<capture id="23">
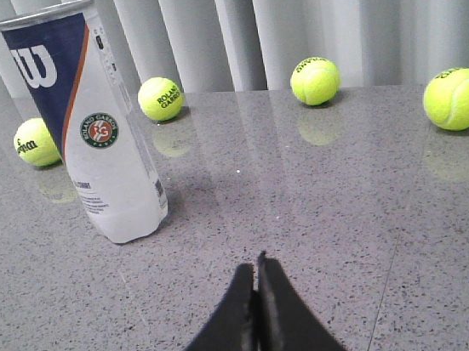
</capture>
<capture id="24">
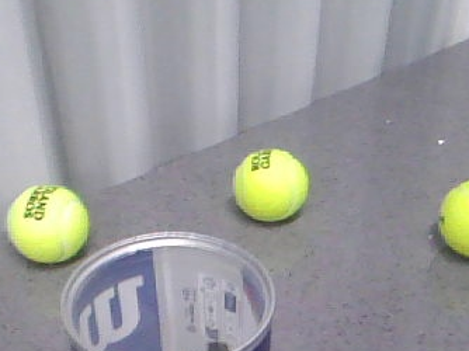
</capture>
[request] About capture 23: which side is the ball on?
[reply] right
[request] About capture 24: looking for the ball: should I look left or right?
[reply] left
